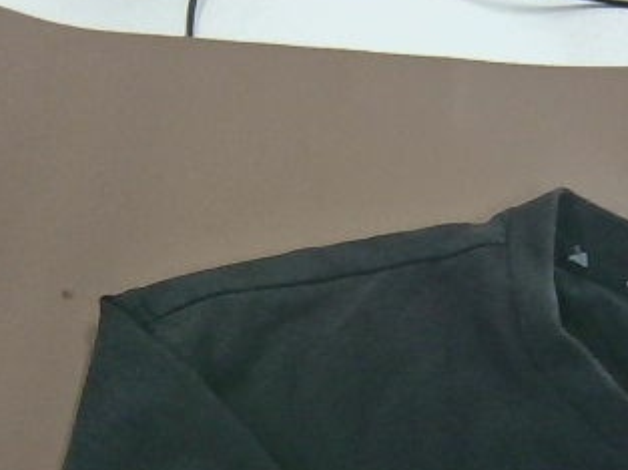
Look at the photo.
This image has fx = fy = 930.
Input: How far apart are the surface at (480, 229) and the surface at (31, 398) in real space, point to point? Tell me briefly.
Output: Roughly 15.0 cm in a straight line.
Input: How far apart are the surface at (502, 133) and the surface at (382, 117) in real space, point to point? Tell me briefly.
Output: Roughly 4.4 cm in a straight line.
Input: How far apart are the surface at (197, 173) and the surface at (574, 229) in real space, point to point? Tell me briefly.
Output: Roughly 13.1 cm in a straight line.
Input: Does the surface at (574, 229) lie beyond 10 cm of the camera?
Output: Yes.
Input: Is the surface at (382, 117) set back farther from the camera than the surface at (31, 398)?
Output: Yes.
Input: How much distance separates the camera from the surface at (197, 173)? Tell me briefly.
Output: Estimated at 33.4 cm.
